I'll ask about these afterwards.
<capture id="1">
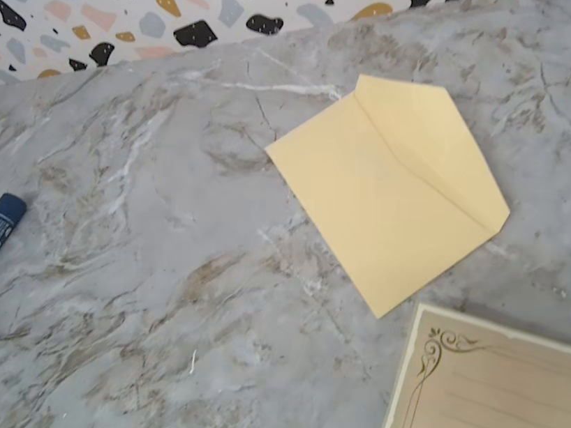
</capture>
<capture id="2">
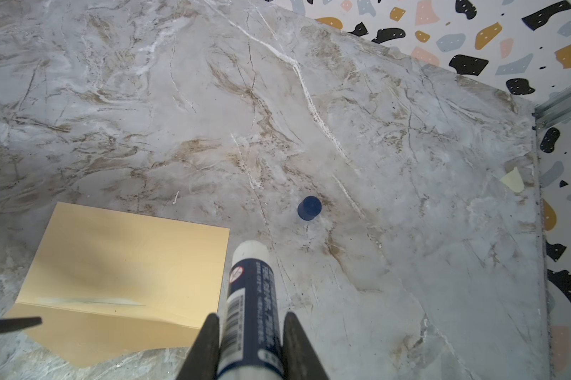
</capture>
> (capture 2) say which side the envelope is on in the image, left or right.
left
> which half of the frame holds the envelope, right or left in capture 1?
right
